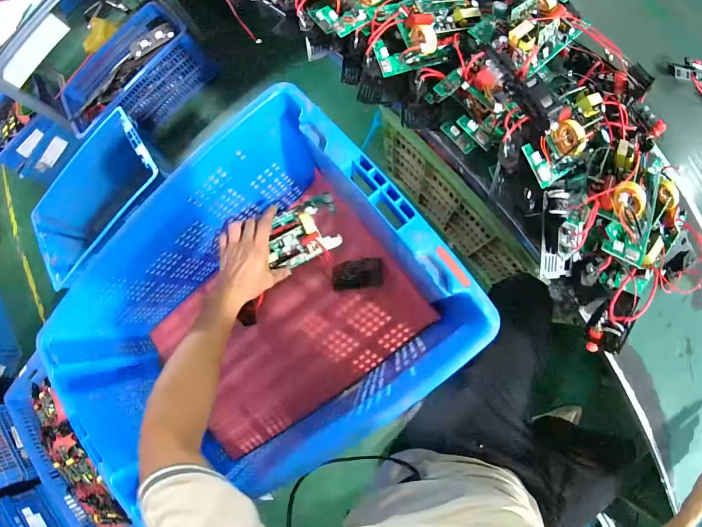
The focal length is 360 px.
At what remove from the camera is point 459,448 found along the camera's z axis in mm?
489

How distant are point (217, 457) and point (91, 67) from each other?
5.147ft

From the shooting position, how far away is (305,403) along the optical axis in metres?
0.656

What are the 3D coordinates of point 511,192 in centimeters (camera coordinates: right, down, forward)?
(17.8, -7.6, 36.4)

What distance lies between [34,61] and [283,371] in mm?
1306

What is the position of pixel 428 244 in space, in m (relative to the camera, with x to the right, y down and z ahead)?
(0.080, -0.019, 0.365)

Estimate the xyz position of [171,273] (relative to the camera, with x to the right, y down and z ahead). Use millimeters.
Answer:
(-316, 19, 582)

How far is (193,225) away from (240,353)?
28.3 cm

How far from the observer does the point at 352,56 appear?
1.365 ft

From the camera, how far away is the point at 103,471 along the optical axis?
39.0 centimetres

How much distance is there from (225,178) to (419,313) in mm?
397

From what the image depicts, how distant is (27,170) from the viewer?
1.073m

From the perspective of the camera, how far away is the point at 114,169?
110.5 cm

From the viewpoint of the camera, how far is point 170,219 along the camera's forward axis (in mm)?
478

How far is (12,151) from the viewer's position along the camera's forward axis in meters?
0.960

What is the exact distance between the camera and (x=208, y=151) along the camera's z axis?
1.370ft
